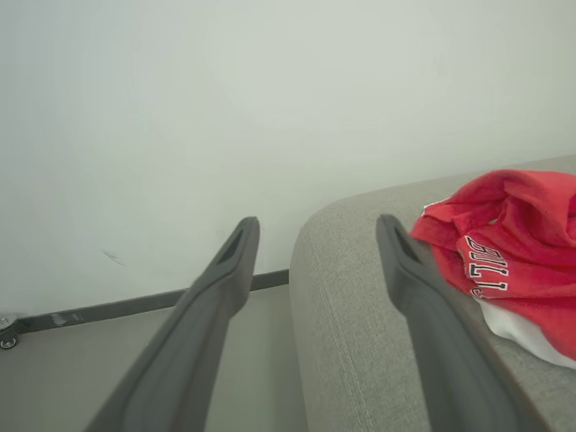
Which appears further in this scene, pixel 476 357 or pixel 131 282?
pixel 131 282

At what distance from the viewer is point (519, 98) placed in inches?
26.85

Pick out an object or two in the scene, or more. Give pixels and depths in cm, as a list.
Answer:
- dark baseboard (98, 312): 84.2 cm
- sofa (350, 336): 25.8 cm
- pale wall (157, 120): 63.9 cm

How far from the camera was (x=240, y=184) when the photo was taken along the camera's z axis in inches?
28.51

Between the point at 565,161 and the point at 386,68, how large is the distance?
370mm

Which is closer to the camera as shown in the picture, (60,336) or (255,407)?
(255,407)

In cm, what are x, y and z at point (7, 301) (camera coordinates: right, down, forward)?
(-75.3, 22.9, 78.9)

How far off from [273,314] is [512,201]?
2.172 ft

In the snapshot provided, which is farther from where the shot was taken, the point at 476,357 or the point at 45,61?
the point at 45,61

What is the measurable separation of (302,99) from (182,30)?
0.831 feet

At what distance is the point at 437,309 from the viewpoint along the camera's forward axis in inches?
2.85

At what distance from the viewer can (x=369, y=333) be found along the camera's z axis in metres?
0.248

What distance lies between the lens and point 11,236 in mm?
713

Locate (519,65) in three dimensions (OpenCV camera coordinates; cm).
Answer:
(51.4, -33.6, 64.5)

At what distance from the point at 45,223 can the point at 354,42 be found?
2.609 ft

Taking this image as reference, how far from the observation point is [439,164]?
75.5 cm

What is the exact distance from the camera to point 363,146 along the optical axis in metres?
0.710

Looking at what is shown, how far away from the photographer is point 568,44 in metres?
0.630
